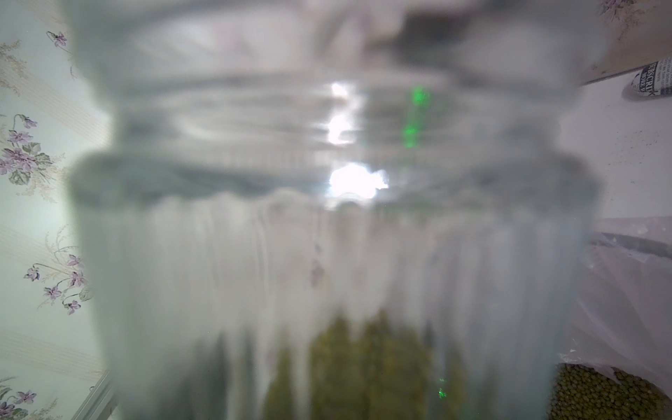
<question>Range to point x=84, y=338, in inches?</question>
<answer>17.2</answer>
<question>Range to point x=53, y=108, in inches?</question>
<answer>16.8</answer>
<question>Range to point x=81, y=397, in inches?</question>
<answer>17.0</answer>
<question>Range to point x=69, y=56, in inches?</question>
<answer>17.1</answer>
